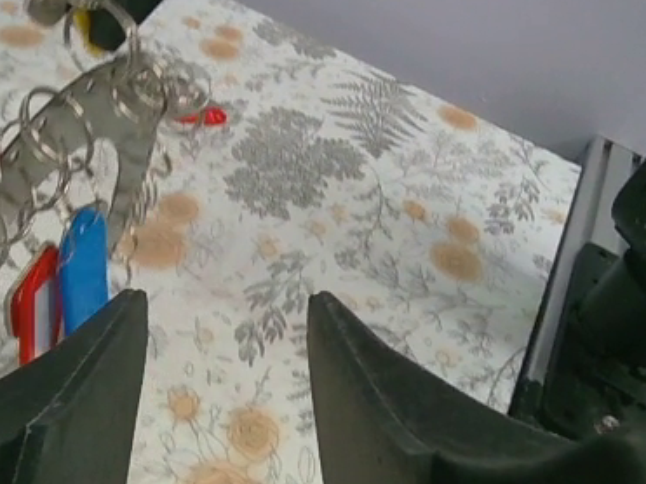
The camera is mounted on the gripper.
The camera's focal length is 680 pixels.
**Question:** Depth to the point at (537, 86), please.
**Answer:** 728 mm

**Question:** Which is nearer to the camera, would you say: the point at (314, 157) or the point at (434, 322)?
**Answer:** The point at (434, 322)

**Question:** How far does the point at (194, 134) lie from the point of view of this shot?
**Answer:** 521 mm

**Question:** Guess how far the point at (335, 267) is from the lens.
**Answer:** 460 mm

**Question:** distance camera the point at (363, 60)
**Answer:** 774 mm

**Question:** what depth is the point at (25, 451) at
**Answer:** 67 mm

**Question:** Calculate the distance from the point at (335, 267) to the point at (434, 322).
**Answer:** 73 mm

